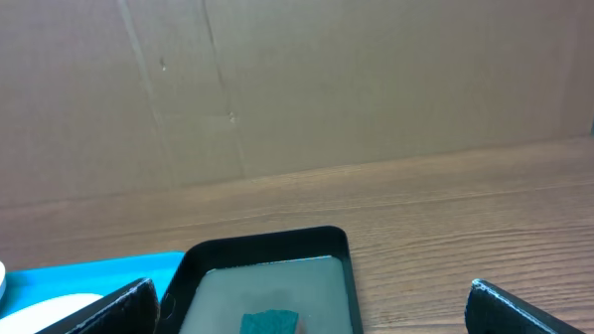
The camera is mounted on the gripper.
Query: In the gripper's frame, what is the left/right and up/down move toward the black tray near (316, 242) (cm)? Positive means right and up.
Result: 0.6, -15.5
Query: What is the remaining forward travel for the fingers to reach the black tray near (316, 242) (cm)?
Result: 24.2
